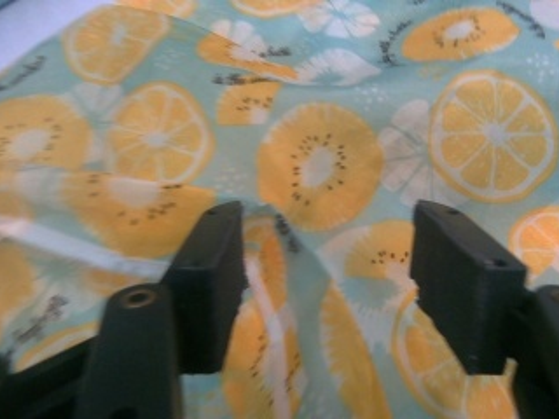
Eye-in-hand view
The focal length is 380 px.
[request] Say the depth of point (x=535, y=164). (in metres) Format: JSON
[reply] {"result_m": 0.144}
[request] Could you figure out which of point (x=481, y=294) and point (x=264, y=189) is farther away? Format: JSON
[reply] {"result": "point (x=264, y=189)"}
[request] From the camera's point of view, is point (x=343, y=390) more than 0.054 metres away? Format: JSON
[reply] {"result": true}
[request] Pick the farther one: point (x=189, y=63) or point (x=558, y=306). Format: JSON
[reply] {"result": "point (x=189, y=63)"}
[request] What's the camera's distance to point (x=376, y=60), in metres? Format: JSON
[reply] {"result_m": 0.177}
